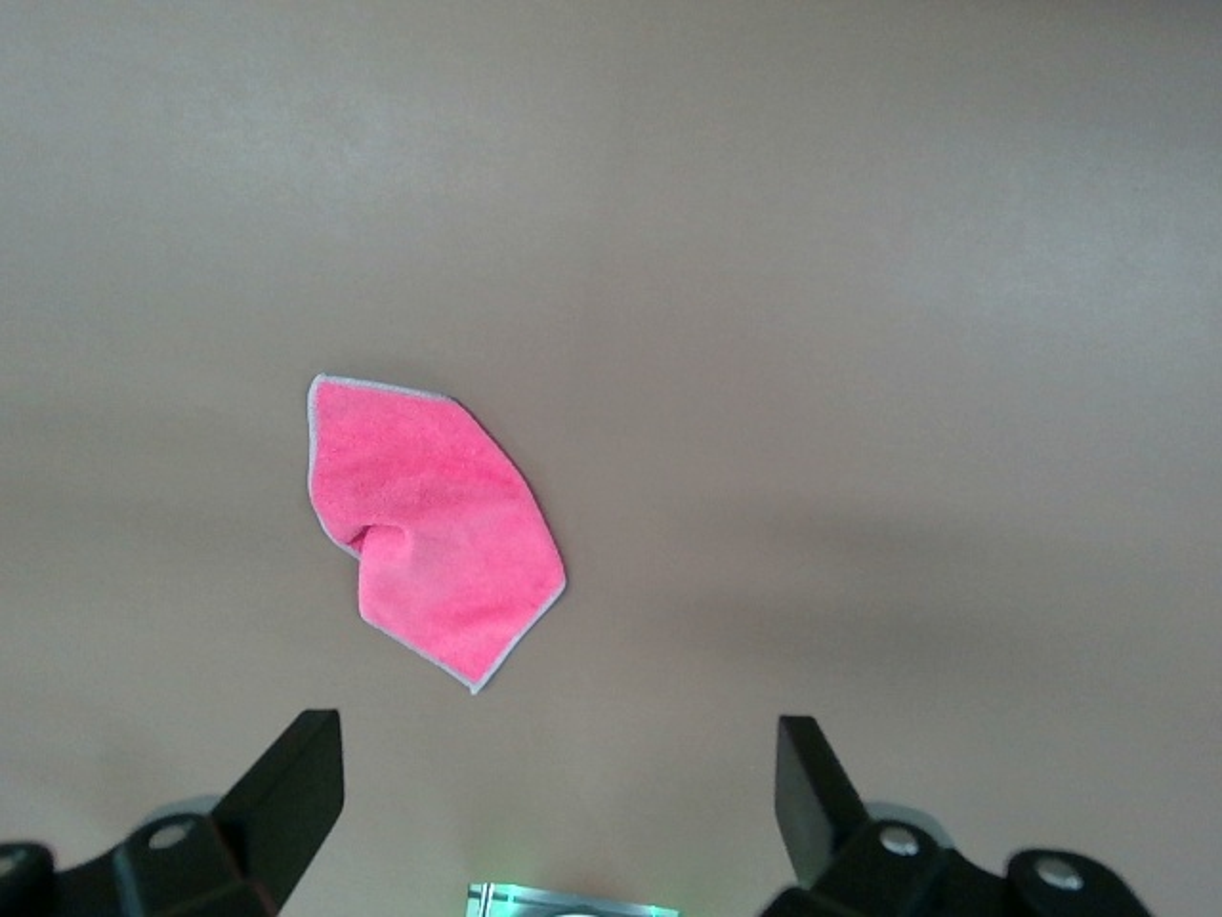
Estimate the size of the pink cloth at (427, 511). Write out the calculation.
Real size ~ 25.1 cm
Edges: (370, 382), (497, 667)
Size in the image = sqrt((497 - 370)**2 + (667 - 382)**2) = 312 px
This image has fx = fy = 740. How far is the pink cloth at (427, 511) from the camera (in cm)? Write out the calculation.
Depth = focal length * real size / size in the image = 740 * 25.1 / 312 = 59.5 cm
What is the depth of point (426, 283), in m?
0.544
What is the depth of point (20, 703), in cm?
62.2
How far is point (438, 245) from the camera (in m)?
0.538
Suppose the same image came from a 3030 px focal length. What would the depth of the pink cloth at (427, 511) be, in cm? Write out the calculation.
Depth = focal length * real size / size in the image = 3030 * 25.1 / 312 = 243.8 cm
